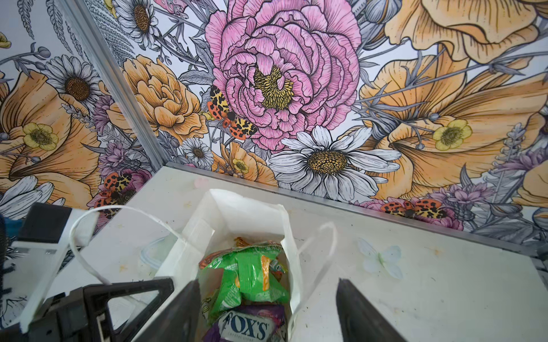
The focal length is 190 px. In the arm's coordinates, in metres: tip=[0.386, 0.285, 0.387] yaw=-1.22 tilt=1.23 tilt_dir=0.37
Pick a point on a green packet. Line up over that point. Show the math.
Green packet: at (252, 272)
Going straight down, the gripper lands: below the image
Gap right in the image ~ -0.029 m
Gap up in the image ~ 0.067 m
Image right, in the arm's axes = (cos(yaw), sin(yaw)) = (cos(-1.22), sin(-1.22)) = (0.344, -0.939)
Image up, in the arm's axes = (-sin(yaw), cos(yaw)) = (0.939, 0.344)
Move = gap right * image right + gap up * image up = -0.029 * (0.344, -0.939) + 0.067 * (0.939, 0.344) = (0.053, 0.050) m
Goal = tip + move = (0.386, 0.285) + (0.053, 0.050) = (0.439, 0.335) m
Distance to move = sqrt(0.053**2 + 0.050**2) = 0.073 m
Lined up to begin with (within 0.02 m)? 0.073 >= 0.02, so no
